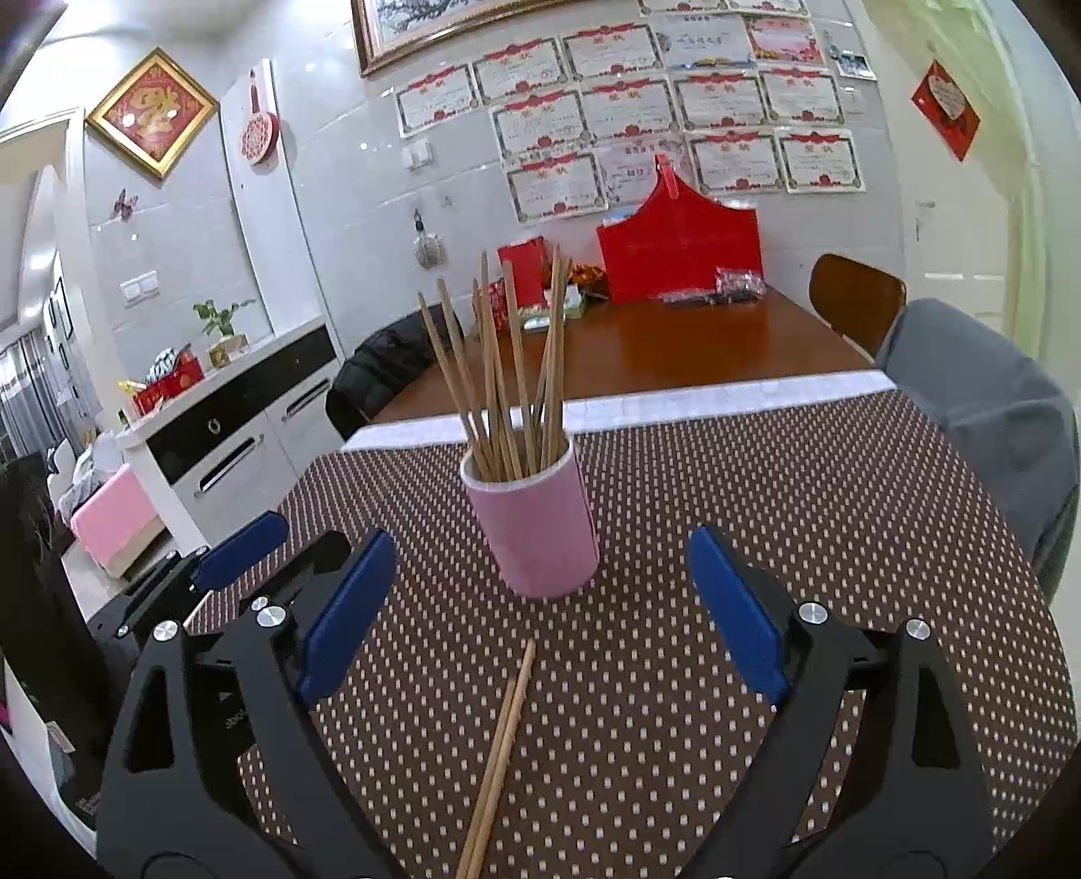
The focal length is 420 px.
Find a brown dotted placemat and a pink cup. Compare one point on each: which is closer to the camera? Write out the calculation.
Brown dotted placemat: at (640, 733), depth ≈ 18.4 cm
Pink cup: at (538, 529), depth ≈ 26.6 cm
Comparison: 18.4 < 26.6
Closer to the camera: brown dotted placemat
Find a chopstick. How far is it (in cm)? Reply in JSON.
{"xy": [523, 679], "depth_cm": 23.3}
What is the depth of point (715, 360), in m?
0.601
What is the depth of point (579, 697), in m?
0.218
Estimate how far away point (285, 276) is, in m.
1.393
